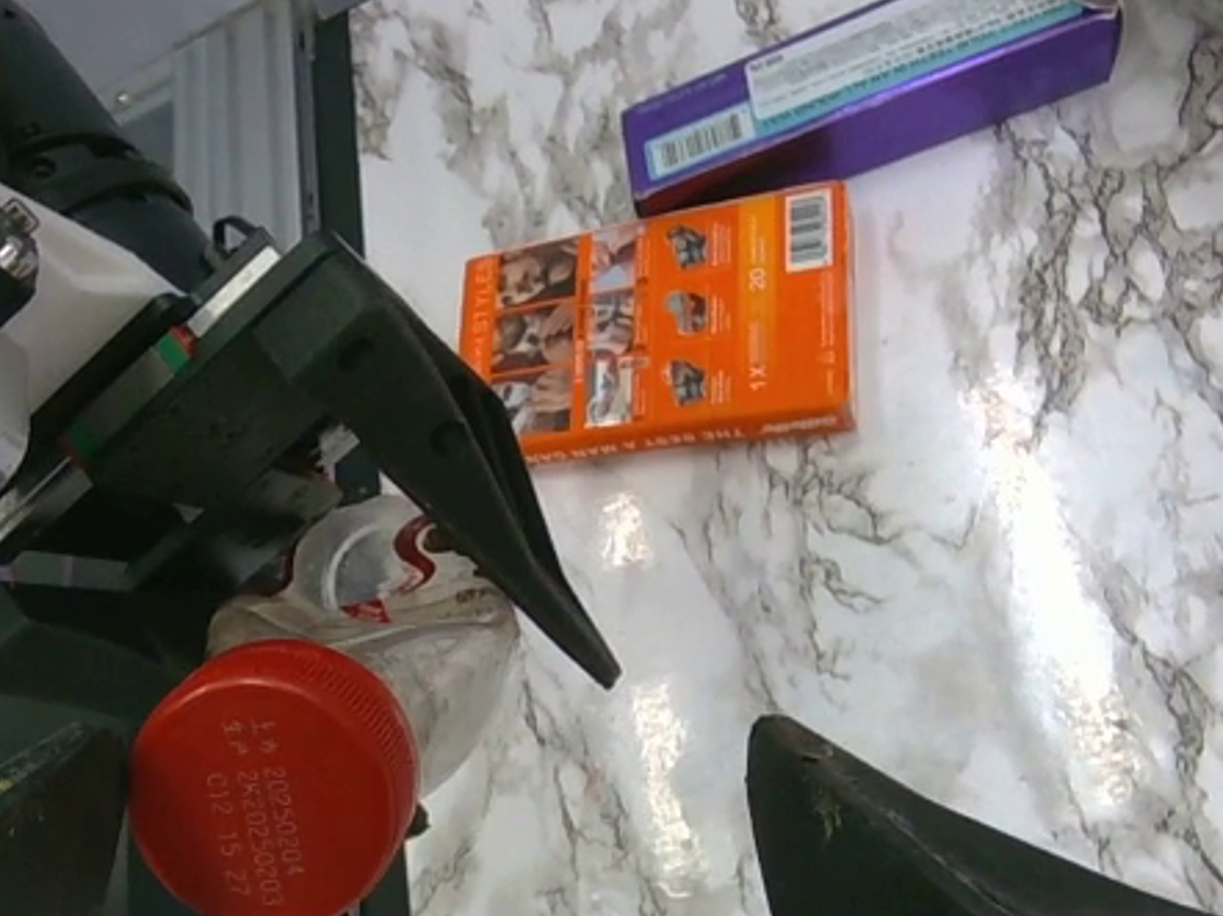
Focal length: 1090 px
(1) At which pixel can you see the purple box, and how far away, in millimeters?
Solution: (872, 56), 430 millimetres
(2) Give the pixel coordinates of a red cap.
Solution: (272, 781)
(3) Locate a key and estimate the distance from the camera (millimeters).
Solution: I can't spot any key.
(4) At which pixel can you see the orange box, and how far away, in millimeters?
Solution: (679, 305), 459 millimetres
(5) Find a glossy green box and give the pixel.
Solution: I'd need a view that shows the glossy green box, and this one doesn't.
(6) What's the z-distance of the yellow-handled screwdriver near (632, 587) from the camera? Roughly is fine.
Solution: I can't find the yellow-handled screwdriver in this picture.
